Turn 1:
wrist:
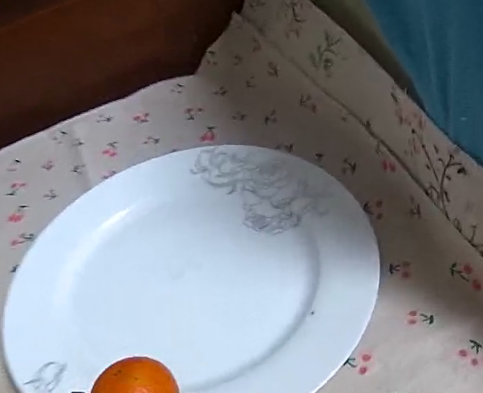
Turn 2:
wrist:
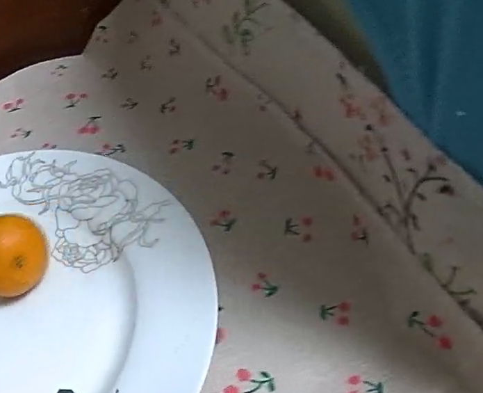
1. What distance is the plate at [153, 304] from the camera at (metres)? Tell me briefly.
Approximately 0.181 m.
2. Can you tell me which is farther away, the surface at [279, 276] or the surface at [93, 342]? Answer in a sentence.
The surface at [279, 276] is more distant.
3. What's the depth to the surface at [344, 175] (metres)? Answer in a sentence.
The surface at [344, 175] sits about 0.196 m away.
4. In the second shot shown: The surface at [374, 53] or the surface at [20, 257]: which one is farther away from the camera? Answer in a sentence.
It would be the surface at [20, 257].
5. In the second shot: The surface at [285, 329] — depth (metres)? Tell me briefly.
About 0.187 m from the camera.
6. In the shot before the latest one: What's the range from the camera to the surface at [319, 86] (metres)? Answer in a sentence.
It's 0.323 m away.
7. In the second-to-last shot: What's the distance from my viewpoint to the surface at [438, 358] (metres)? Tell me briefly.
Maybe 0.212 m.
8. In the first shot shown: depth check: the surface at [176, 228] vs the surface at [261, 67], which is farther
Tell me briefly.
The surface at [261, 67], I'd say.
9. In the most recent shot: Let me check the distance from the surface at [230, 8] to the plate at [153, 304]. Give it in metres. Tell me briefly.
~0.143 m
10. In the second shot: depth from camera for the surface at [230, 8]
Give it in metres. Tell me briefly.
Around 0.238 m.
